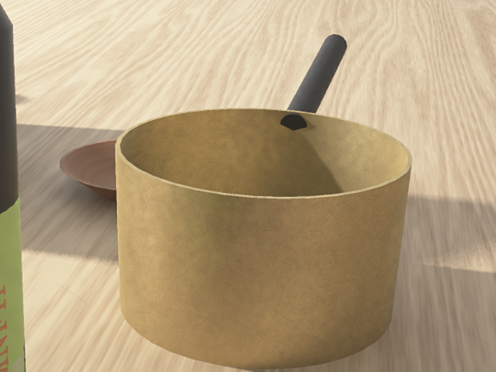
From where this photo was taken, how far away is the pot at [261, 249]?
Its depth is about 590 mm.
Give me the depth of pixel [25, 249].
The depth is 776 mm.
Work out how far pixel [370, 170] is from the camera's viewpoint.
Somewhere near 732 mm.
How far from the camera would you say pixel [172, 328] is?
Depth: 628 mm.
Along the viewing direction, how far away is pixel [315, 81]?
Depth: 812 mm.
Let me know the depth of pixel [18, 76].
Estimated at 1302 mm.
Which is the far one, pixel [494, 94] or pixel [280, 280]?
pixel [494, 94]
